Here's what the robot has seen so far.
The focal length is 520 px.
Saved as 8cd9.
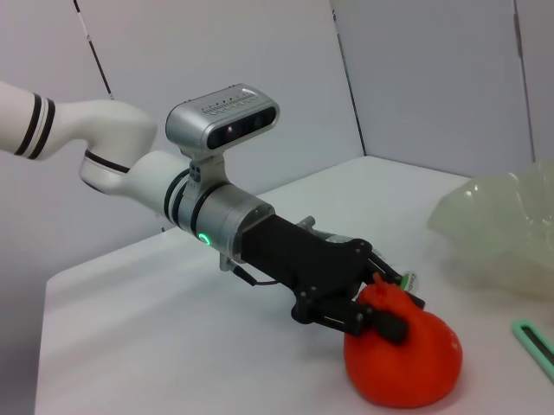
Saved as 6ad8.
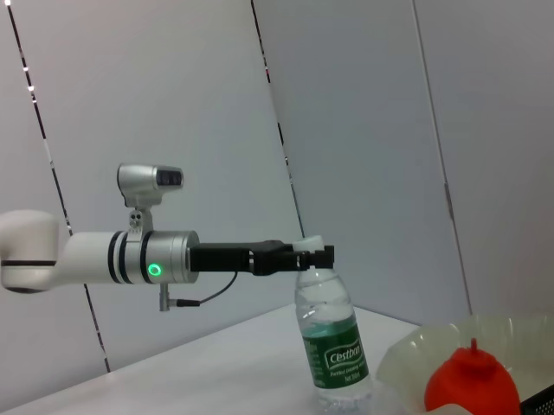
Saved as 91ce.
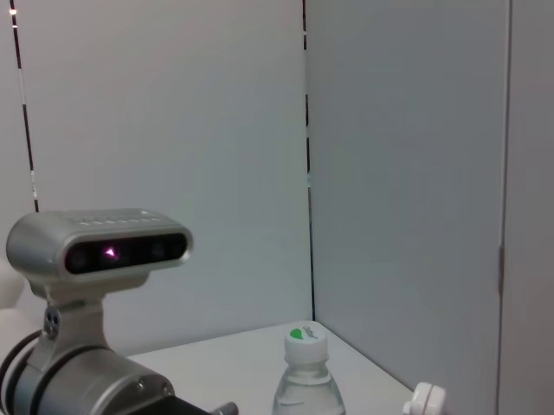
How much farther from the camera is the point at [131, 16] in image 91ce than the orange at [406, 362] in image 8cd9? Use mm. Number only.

365

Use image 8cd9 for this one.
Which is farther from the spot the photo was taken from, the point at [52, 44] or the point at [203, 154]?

point at [52, 44]

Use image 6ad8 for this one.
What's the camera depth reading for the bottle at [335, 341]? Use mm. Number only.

526

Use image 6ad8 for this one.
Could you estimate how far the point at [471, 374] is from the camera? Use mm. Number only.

488

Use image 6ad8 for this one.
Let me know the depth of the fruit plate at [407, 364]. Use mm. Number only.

570

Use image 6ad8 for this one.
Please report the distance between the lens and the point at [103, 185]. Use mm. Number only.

878

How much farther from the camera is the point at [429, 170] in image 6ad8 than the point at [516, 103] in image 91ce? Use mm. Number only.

222

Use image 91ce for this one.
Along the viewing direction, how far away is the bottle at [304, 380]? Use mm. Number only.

385

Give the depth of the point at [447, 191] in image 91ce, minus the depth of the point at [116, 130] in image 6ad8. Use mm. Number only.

-333

